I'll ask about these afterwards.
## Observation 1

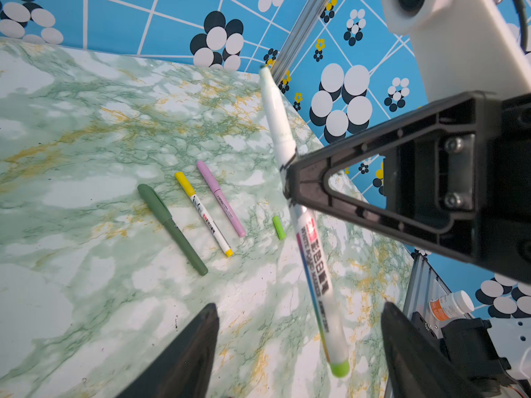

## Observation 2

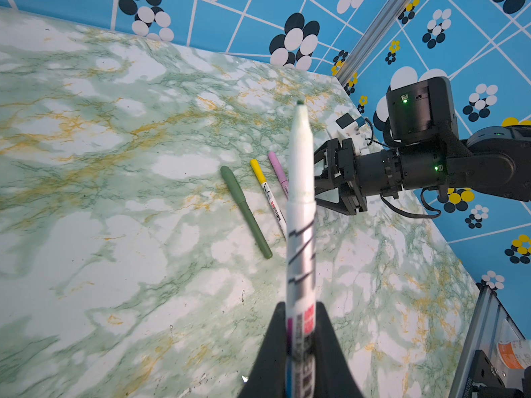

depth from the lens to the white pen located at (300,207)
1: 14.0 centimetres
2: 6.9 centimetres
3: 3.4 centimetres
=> 2
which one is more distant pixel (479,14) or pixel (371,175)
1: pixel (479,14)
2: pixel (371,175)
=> 1
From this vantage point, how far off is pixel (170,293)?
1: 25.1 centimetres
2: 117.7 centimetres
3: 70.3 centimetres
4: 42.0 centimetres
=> 1
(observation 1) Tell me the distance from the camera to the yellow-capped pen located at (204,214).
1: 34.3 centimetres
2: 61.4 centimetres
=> 1
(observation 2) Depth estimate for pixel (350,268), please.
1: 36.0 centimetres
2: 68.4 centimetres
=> 1
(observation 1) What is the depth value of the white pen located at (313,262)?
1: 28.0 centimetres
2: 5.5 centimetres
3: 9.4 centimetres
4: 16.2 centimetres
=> 3
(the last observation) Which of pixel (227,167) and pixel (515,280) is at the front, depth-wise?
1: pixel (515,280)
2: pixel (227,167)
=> 2
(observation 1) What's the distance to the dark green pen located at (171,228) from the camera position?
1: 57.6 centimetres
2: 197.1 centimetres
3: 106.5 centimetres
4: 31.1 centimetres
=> 4
